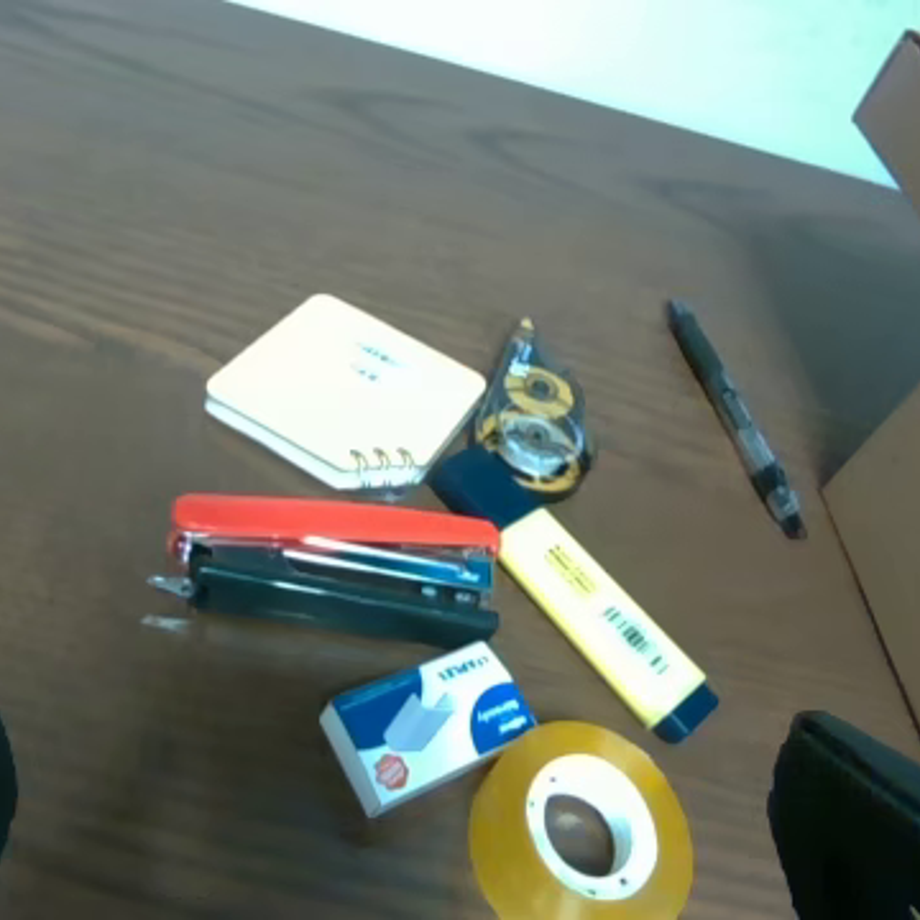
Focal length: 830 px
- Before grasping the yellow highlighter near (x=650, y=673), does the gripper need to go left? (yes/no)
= no
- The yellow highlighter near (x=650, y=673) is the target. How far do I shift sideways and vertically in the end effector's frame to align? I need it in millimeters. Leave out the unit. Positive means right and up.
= (80, -95)
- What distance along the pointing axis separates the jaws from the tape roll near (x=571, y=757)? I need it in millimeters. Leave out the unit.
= 94
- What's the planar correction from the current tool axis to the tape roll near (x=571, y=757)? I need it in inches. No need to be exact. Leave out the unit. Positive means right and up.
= (2, -4)
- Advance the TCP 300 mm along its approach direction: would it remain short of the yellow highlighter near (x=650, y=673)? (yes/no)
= no
